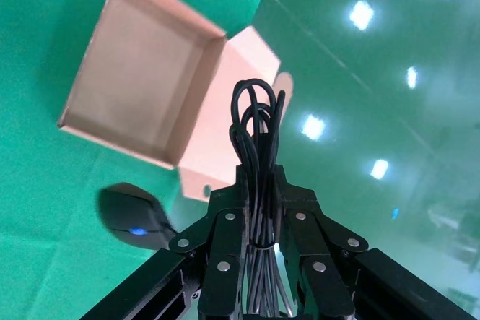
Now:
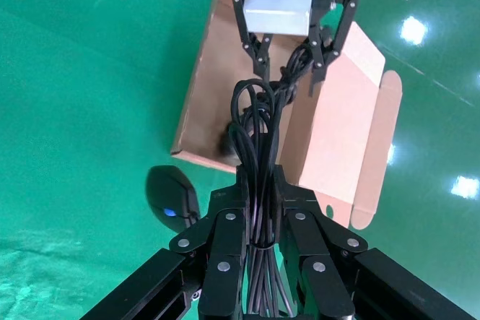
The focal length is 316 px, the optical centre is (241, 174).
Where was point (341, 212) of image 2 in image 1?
hidden
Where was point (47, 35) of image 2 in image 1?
out of view
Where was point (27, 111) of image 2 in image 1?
out of view
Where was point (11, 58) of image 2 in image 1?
out of view
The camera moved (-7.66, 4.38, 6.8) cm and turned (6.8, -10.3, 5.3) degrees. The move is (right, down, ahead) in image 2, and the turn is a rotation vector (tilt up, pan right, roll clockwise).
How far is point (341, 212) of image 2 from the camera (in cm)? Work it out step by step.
Match in image 1: hidden, so can't triangulate
Estimated depth ≈ 55.4 cm
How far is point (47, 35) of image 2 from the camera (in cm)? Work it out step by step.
Match in image 1: out of view, so can't triangulate
Estimated depth ≈ 37.3 cm
